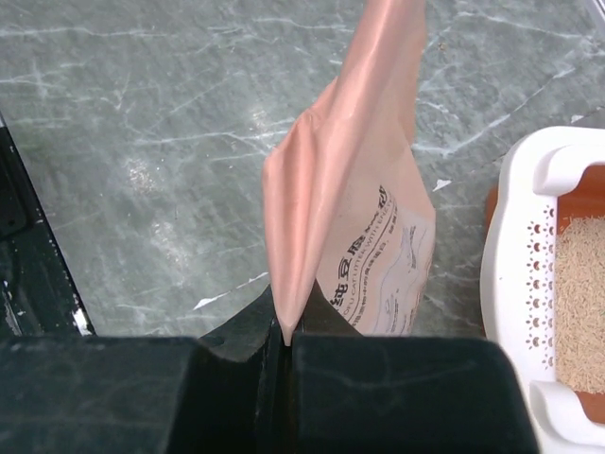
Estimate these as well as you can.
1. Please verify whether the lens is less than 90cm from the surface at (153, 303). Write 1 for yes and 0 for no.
1
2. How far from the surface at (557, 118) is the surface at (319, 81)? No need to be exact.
Approx. 30cm.
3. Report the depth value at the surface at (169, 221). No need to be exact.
Approx. 41cm.
